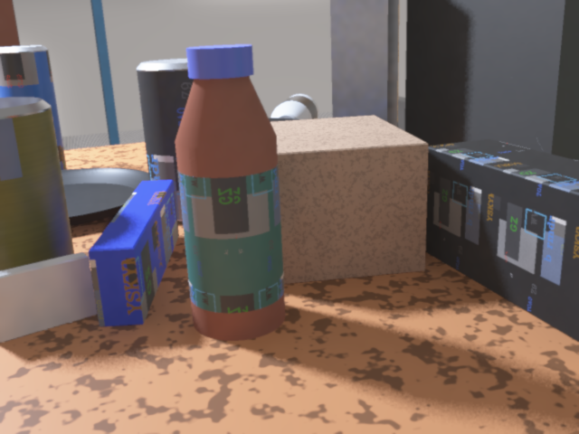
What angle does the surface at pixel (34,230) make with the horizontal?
about 90°
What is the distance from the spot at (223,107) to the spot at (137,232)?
about 96 millimeters
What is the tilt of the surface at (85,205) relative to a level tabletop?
about 0°
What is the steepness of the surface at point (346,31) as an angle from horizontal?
about 90°
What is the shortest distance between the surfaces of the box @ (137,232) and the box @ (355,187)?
about 46 millimeters
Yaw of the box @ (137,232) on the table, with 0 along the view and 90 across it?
about 1°
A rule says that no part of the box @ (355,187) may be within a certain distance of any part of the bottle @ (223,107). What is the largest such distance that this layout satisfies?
about 14 millimeters
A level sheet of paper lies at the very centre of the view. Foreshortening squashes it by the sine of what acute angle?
about 18°
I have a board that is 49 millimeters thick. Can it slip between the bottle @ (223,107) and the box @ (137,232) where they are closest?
no
